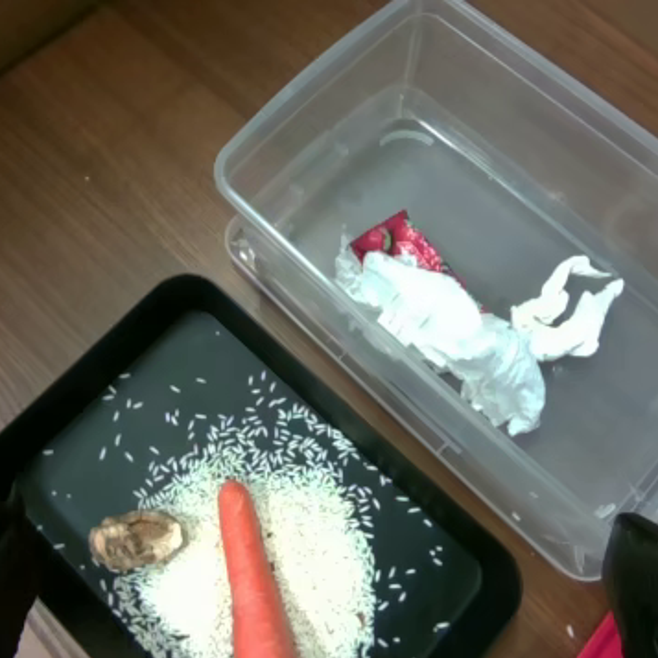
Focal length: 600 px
(1) left or right of the gripper, the carrot seen at x=238, y=531?
Solution: left
(2) The black tray seen at x=185, y=340, left or right of the fingertips, and how much, in millimetres? Roughly is fine. Digits only. Positive means right.
Solution: -88
(3) How far does the arm still need to advance before the fingertips are even with the black tray seen at x=185, y=340, in millimetres? Roughly is fine. Digits only.
Solution: 278
(4) Camera-to-carrot seen at x=238, y=531 range, in millimetres? Roughly is fine. Digits only.
Solution: 336
